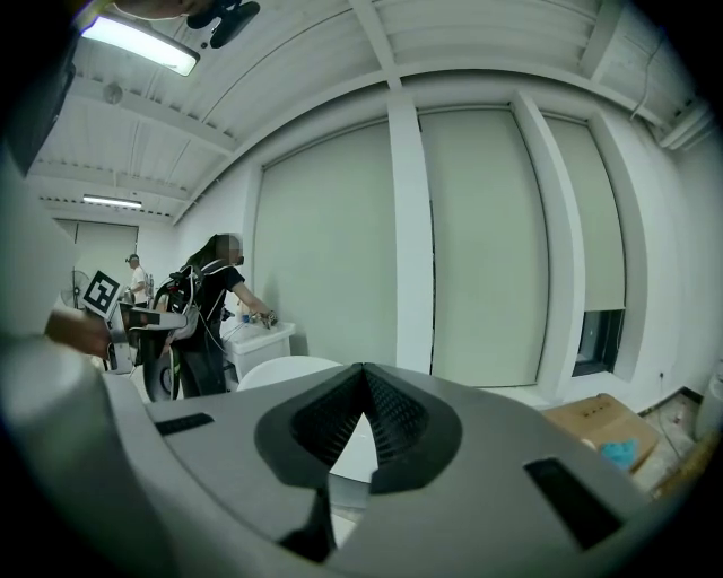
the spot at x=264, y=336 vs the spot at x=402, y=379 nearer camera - The spot at x=402, y=379.
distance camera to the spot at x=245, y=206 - 66.1 inches.
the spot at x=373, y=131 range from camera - 49.0 inches.
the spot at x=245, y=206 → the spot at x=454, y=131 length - 87.8 inches.
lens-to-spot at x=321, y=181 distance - 56.7 inches.
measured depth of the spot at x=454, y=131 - 39.5 inches.
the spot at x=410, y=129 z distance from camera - 38.5 inches.
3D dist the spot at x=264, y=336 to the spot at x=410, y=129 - 71.2 inches.
